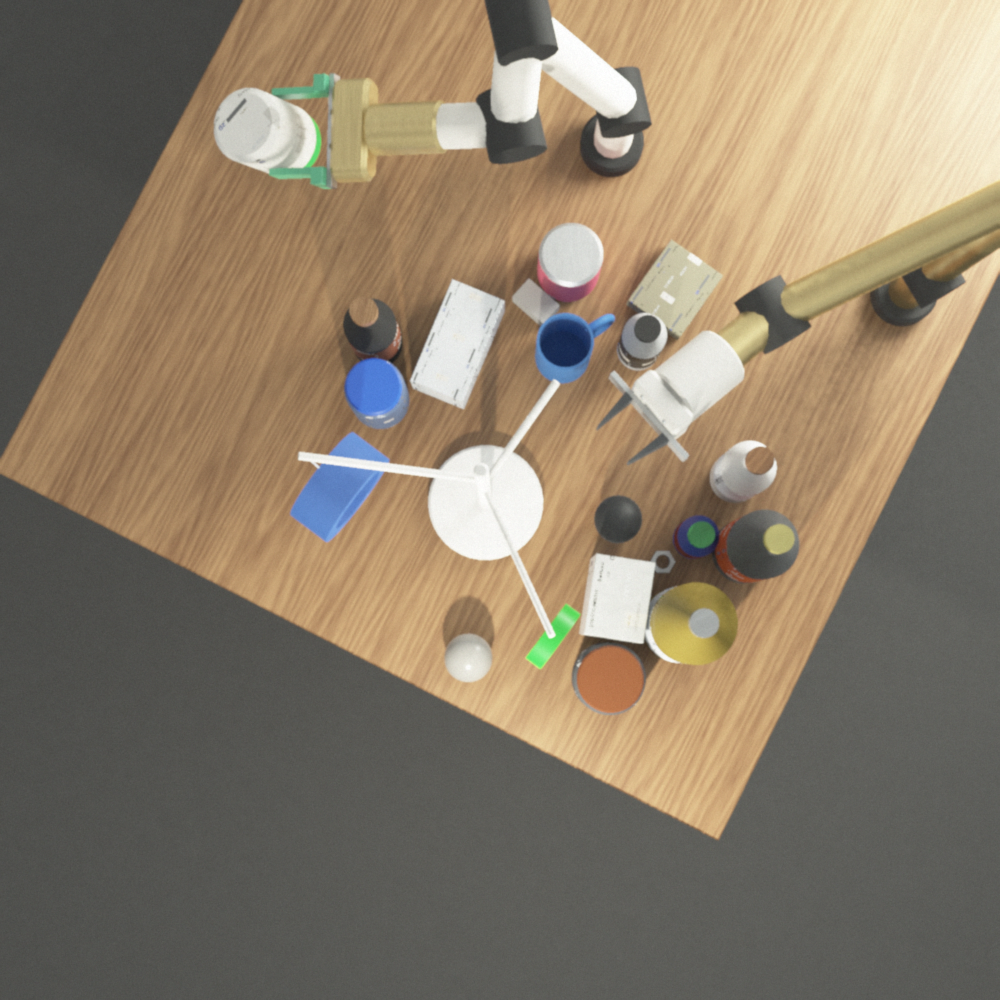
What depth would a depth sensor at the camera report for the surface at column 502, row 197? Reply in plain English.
The range from the camera to the surface at column 502, row 197 is 2.29 m.
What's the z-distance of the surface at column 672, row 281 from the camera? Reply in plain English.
The camera depth at the surface at column 672, row 281 is 2.25 m.
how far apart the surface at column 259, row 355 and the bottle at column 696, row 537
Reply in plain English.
The straight-line distance between the surface at column 259, row 355 and the bottle at column 696, row 537 is 0.57 m.
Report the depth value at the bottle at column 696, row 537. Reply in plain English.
The distance from the camera to the bottle at column 696, row 537 comes out to 2.16 m.
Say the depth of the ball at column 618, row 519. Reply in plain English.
The photo places the ball at column 618, row 519 at a depth of 2.21 m.
